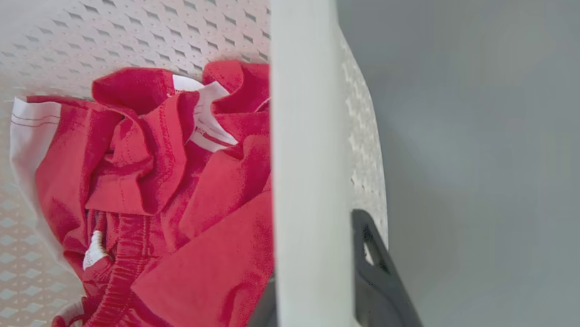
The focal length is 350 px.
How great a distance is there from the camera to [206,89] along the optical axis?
19.4 centimetres

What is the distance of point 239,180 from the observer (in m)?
0.158

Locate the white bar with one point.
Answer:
[300,83]

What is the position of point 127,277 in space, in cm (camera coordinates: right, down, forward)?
(-9.4, 6.7, 21.4)

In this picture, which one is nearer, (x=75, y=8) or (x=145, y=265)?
(x=75, y=8)

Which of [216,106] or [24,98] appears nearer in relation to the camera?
[216,106]

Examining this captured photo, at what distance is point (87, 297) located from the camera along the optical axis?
0.239 metres

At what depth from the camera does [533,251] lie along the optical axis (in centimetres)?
15.6

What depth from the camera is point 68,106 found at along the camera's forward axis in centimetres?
24.1

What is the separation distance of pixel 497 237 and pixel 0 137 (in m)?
0.303

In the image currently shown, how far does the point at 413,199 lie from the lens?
185 millimetres

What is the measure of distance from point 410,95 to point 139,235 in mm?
176

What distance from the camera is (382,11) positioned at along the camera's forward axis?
20.1 centimetres

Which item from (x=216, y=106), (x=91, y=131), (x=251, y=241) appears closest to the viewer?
(x=251, y=241)

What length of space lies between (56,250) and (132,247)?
8.9 centimetres

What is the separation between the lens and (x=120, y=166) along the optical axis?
0.717 ft

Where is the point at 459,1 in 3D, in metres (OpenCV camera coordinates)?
(0.091, -0.087, 0.177)

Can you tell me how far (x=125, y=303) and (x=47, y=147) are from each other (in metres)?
0.119
